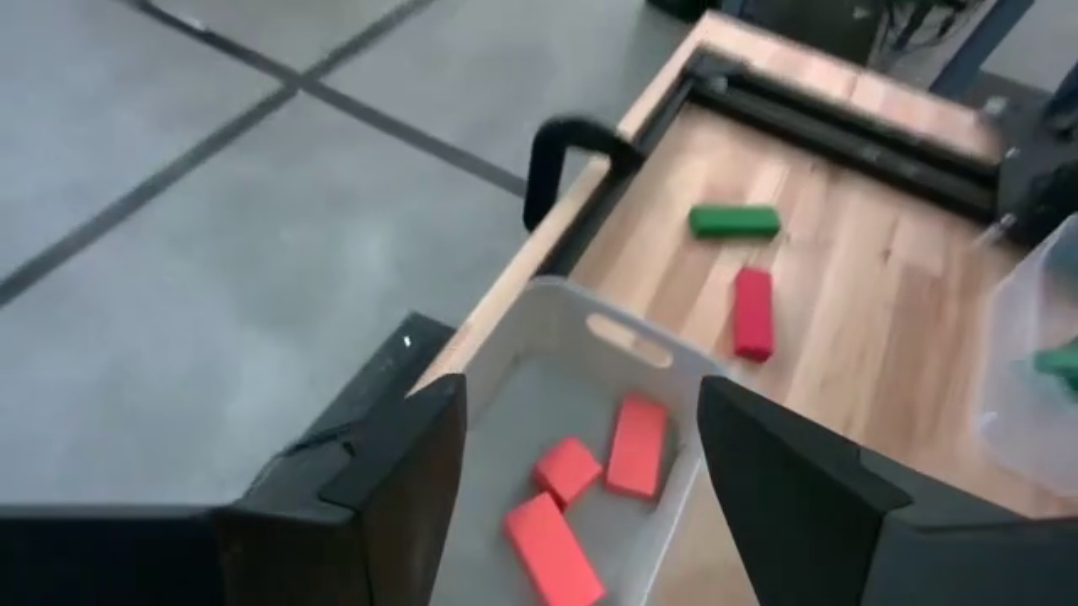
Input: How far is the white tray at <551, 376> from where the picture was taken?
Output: roughly 376 mm
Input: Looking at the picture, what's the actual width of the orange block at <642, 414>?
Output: roughly 30 mm
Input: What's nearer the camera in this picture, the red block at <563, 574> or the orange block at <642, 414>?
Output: the red block
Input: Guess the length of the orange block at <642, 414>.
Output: roughly 63 mm
